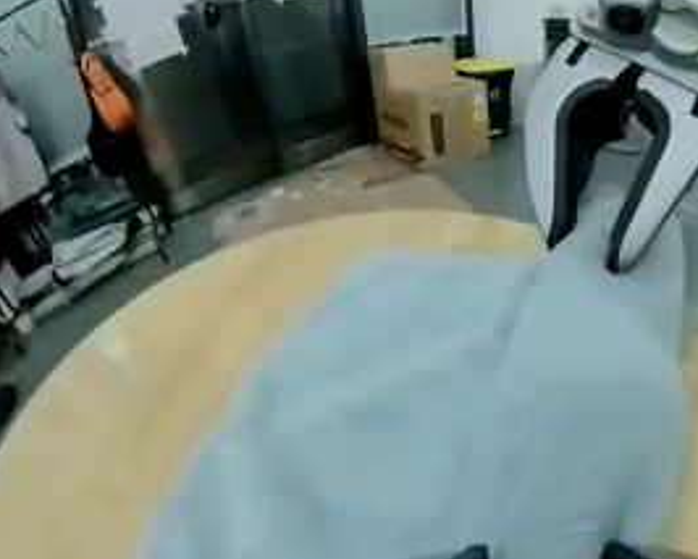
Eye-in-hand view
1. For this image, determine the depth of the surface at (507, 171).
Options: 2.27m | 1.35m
2.27m
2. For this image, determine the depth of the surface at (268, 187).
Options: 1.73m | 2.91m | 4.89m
2.91m
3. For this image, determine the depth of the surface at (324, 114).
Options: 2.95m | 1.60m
2.95m
